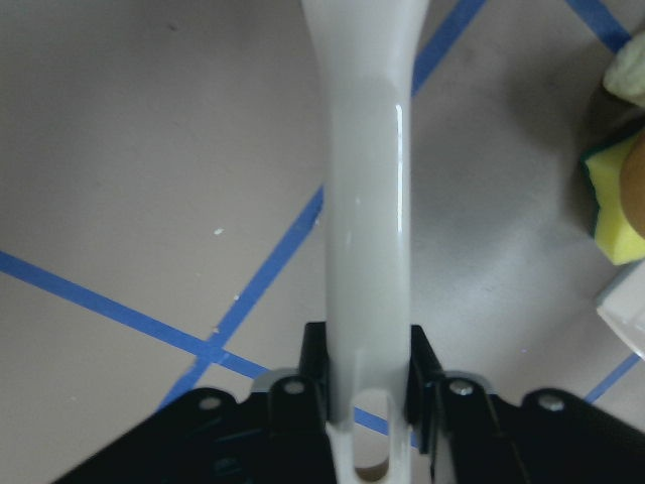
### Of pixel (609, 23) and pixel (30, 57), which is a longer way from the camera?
Pixel (609, 23).

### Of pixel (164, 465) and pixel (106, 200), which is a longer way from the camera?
Pixel (106, 200).

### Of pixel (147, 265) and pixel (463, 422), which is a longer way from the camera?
Pixel (147, 265).

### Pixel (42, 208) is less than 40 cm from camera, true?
Yes.

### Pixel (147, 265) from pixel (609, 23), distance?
Around 24.0 cm.

